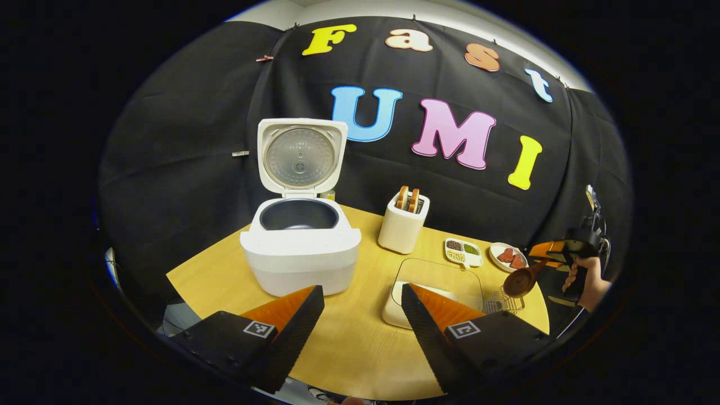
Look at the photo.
width check, the white toaster vs 7 cm: is it wider
Options: No | Yes
Answer:
Yes
What's the as-the-crow-flies distance from the pale wooden table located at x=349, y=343 to the white rice cooker located at x=301, y=253?
Options: 38.1 cm | 22.9 cm | 8.3 cm | 13.7 cm
Answer:
22.9 cm
At what distance from the camera does the white rice cooker appear?
Options: 13.5 cm | 7.0 cm | 49.5 cm | 25.8 cm
Answer:
25.8 cm
